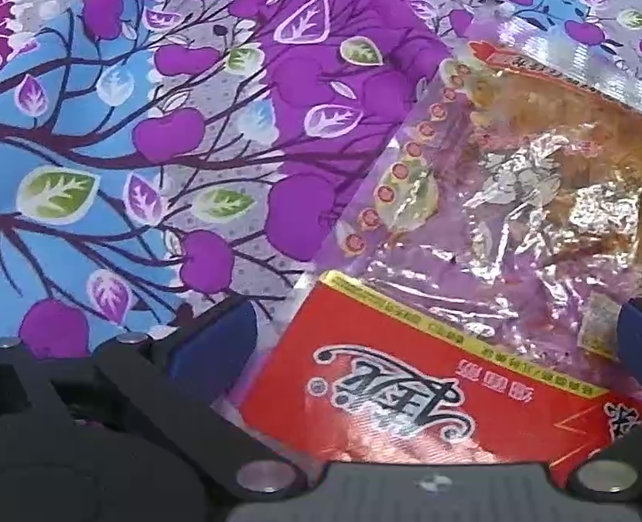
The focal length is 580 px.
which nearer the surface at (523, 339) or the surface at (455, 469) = The surface at (455, 469)
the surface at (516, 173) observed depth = 7 inches
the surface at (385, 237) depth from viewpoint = 7 inches
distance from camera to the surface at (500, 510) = 2 inches
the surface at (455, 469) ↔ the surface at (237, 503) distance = 1 inch
